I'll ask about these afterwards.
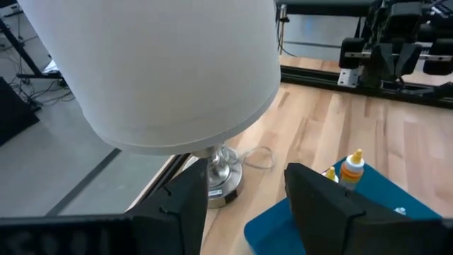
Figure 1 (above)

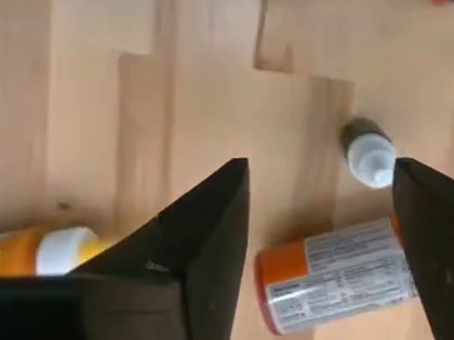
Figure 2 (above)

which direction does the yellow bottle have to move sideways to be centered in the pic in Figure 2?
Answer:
right
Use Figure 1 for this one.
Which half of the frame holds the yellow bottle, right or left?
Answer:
right
